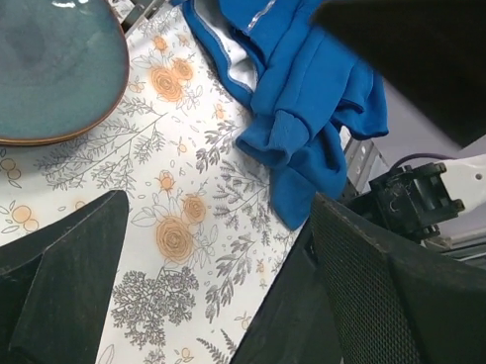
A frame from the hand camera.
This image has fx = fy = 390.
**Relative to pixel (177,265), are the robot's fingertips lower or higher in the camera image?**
higher

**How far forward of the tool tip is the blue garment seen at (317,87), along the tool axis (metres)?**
0.301 m

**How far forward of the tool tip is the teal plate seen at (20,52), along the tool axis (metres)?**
0.161 m

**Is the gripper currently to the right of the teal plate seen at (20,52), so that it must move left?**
yes

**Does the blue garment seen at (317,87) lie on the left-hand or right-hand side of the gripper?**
right

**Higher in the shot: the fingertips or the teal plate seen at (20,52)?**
the teal plate seen at (20,52)

